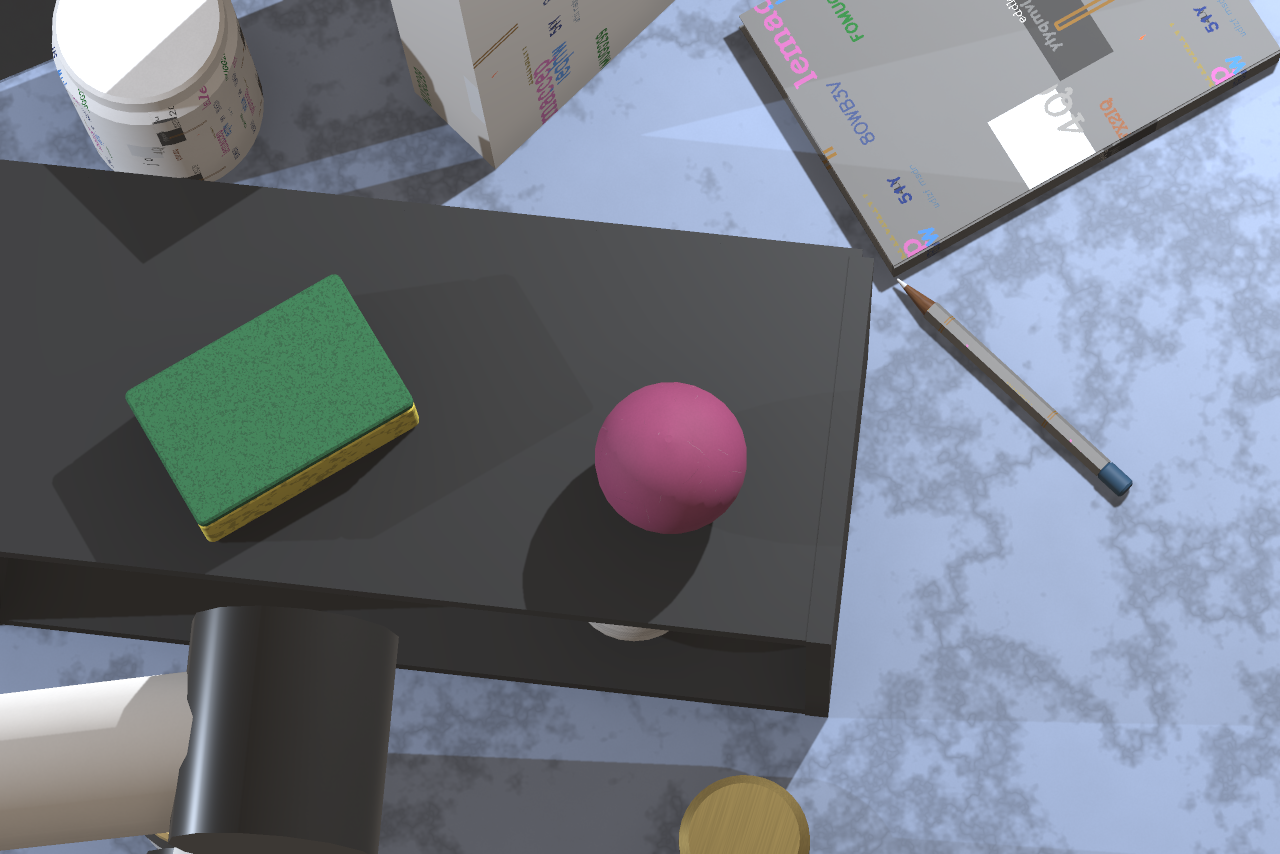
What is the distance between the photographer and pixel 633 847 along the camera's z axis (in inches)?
71.18

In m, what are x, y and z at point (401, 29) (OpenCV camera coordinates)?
(-0.104, -0.174, 1.817)

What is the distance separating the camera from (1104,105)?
1872 millimetres

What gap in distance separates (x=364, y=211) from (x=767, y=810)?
30.0 centimetres

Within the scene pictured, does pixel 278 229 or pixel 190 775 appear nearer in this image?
pixel 190 775

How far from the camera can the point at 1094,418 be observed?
185.1 centimetres

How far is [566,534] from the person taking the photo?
168.7cm

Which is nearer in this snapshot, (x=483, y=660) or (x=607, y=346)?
(x=607, y=346)

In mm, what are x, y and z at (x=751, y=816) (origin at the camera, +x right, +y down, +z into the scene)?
(45, 157, 1674)

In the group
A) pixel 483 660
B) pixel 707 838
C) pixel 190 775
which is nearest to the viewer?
pixel 190 775

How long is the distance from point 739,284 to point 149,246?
0.246m

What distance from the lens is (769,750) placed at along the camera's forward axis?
1817mm

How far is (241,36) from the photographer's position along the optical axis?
1.824m

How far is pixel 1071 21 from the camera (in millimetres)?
1883

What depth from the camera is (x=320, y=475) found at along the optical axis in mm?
1687

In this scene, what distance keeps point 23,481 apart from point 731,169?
1.231ft

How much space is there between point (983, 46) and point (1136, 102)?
74mm

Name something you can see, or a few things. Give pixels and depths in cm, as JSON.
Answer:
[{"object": "ball", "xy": [670, 458], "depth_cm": 163.1}, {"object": "sponge", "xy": [273, 407], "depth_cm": 167.0}]
